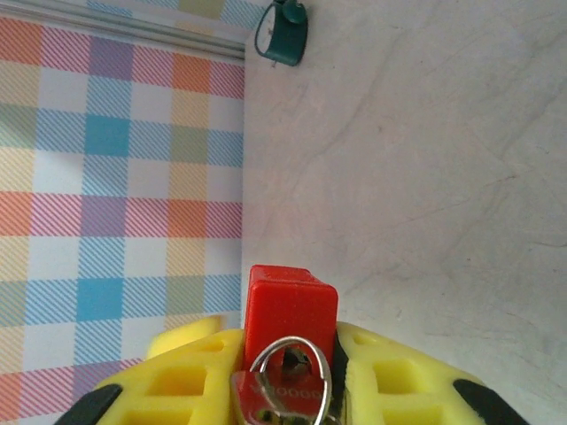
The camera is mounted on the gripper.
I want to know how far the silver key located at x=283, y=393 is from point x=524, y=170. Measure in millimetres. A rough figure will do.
About 231 mm
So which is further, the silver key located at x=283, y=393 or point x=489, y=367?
Point x=489, y=367
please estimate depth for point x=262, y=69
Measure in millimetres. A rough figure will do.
About 711 mm
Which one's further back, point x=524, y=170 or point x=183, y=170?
Point x=183, y=170
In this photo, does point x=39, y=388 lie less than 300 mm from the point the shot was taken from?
No
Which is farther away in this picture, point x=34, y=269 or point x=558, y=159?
Point x=34, y=269
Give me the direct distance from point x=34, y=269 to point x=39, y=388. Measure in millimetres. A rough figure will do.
About 230 mm
